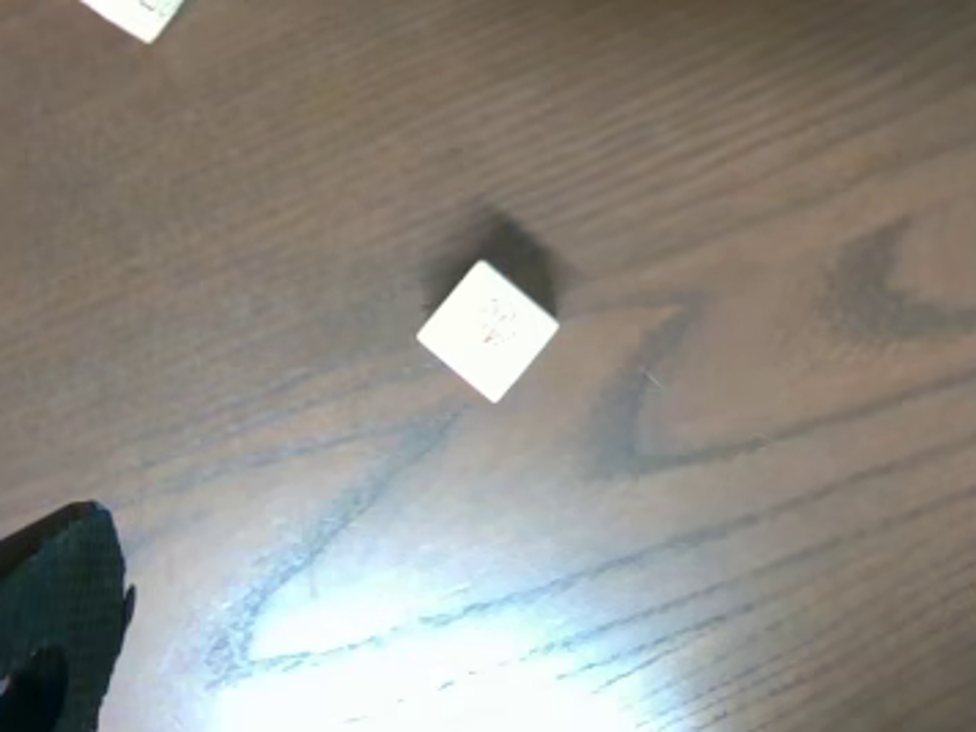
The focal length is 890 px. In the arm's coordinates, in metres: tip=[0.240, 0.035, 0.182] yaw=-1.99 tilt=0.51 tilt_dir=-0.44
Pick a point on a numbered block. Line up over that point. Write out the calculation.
Numbered block: pixel (486, 333)
Where the gripper would land: (541, 398)
Offset right in the picture: about -0.016 m
Offset up in the picture: about 0.022 m
Picture right, in the arm's axes = (cos(yaw), sin(yaw)) = (cos(-1.99), sin(-1.99)) = (-0.407, -0.913)
Picture up, in the arm's axes = (-sin(yaw), cos(yaw)) = (0.913, -0.407)
Move = offset right * picture right + offset up * picture up = -0.016 * (-0.407, -0.913) + 0.022 * (0.913, -0.407) = (0.027, 0.006) m
Goal = tip + move = (0.240, 0.035) + (0.027, 0.006) = (0.267, 0.041) m
Length of the move = sqrt(0.027^2 + 0.006^2) = 0.028 m
Lined up to begin with (within 0.02 m)? 0.028 >= 0.02, so no
